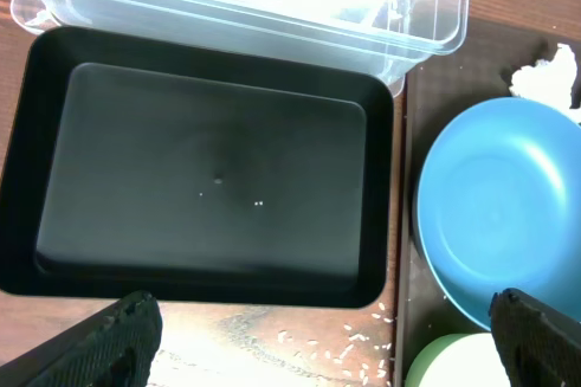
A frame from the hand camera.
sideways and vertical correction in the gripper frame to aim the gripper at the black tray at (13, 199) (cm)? 21 centimetres left, 6 centimetres down
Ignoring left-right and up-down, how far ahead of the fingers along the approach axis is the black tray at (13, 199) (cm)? 15 centimetres
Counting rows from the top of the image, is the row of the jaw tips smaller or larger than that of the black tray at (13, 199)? larger
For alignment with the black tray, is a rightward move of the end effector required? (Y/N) N
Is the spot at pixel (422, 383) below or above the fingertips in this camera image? below
